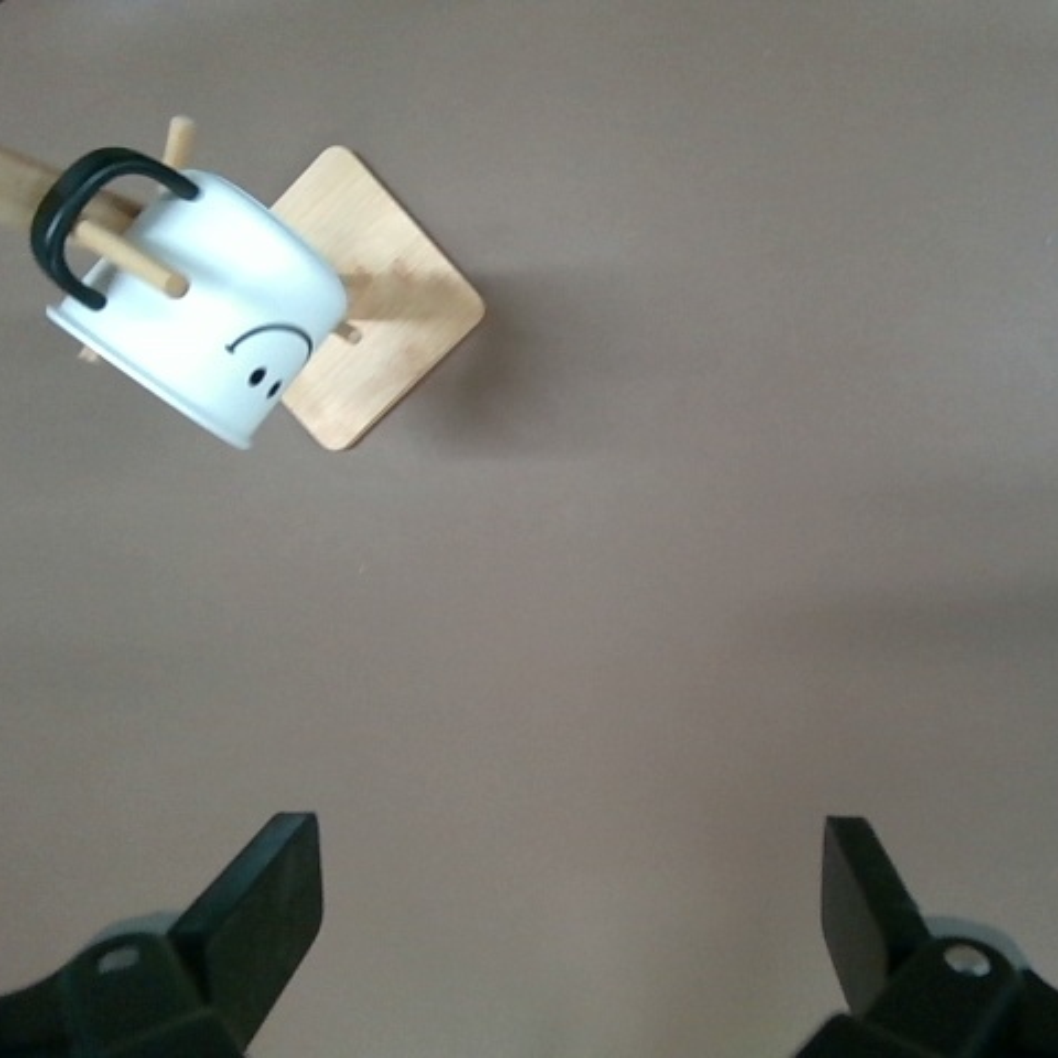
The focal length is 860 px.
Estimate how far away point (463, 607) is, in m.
0.651
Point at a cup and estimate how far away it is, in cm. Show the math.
Pixel: (219, 351)
Endpoints: (117, 367), (241, 190)
Apparent size = √((241 − 117)² + (367 − 190)²) = 216 px
Physical size ≈ 8.5 cm
Distance = focal length × physical size ÷ apparent size = 860 × 8.5 ÷ 216 = 33.8 cm
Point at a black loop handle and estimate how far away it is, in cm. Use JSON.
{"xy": [78, 186], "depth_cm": 30.9}
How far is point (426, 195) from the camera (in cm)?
61.5
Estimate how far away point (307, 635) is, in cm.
66.4
